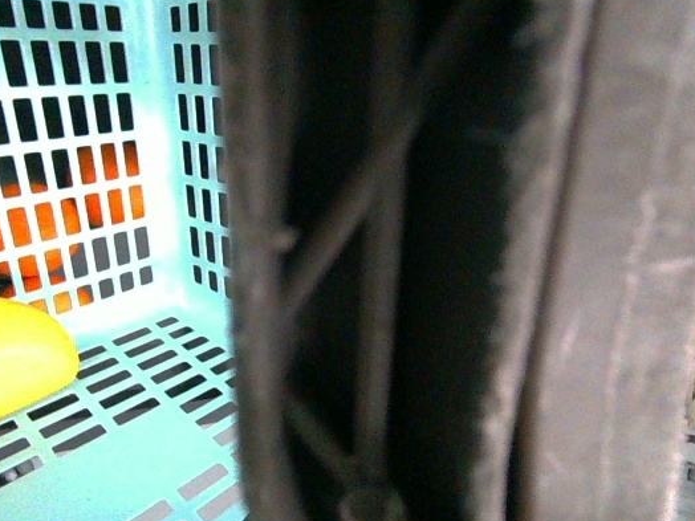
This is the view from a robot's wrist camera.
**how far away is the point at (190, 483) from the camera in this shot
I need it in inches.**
It's roughly 9.5 inches from the lens.

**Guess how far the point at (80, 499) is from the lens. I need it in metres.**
That's 0.233 metres.

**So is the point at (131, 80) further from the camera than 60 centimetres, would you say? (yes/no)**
No

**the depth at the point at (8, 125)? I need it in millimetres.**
Roughly 269 millimetres from the viewpoint.

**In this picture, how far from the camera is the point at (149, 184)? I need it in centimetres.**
Depth: 33.9 centimetres.

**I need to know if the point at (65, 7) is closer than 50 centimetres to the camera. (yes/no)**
Yes

